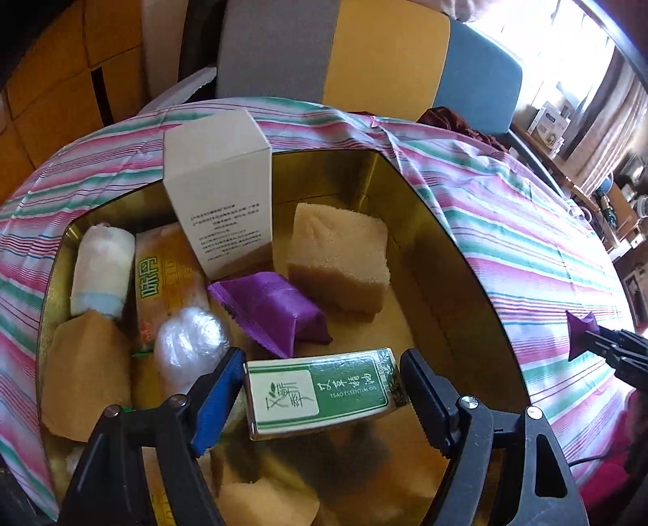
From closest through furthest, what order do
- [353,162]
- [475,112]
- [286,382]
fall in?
[286,382] < [353,162] < [475,112]

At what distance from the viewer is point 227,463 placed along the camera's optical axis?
0.358 feet

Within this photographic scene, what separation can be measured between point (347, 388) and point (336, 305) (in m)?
0.07

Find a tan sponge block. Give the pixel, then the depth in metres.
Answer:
(338, 259), 0.145 metres

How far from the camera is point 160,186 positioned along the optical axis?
0.483 feet

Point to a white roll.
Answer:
(101, 269)

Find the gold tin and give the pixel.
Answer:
[466, 259]

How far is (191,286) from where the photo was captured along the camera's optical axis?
14.4cm

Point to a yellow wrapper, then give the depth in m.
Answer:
(166, 279), 0.141 m

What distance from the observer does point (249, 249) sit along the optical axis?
155 millimetres

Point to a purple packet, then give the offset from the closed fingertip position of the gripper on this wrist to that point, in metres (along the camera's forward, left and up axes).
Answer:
(271, 308), offset (-0.012, 0.024, 0.023)

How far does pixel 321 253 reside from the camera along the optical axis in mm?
146

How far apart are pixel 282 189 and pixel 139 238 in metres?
0.12

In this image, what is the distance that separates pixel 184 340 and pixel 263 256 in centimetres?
8.4

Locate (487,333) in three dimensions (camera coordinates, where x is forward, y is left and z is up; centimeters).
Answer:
(12.5, -10.0, -3.0)

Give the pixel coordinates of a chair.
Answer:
[365, 53]

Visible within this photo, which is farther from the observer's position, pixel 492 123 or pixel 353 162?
pixel 492 123

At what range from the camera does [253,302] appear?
0.394ft

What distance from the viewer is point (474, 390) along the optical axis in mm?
140

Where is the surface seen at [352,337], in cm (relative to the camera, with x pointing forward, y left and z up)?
(16.1, -2.0, -3.6)

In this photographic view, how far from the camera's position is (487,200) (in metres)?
0.28

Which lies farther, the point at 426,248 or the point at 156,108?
the point at 156,108

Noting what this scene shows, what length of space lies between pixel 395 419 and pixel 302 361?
0.09 metres
